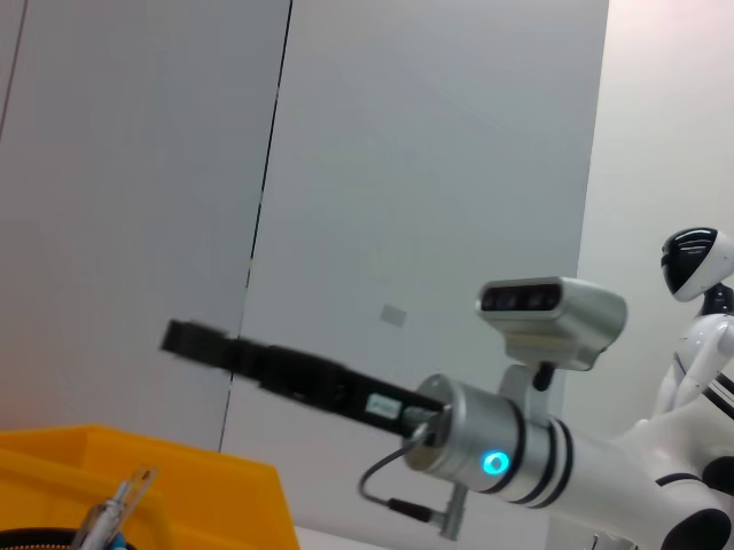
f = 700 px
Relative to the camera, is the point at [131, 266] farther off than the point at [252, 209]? No.
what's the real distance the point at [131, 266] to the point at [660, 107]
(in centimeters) 212.4
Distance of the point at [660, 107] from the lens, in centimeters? 233.2
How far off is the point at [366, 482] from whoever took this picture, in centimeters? 82.3
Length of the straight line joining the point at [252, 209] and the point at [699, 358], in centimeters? 134.9
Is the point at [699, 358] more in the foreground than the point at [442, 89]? No.
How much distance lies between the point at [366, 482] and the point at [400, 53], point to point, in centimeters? 53.0
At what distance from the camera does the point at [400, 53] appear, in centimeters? 88.3
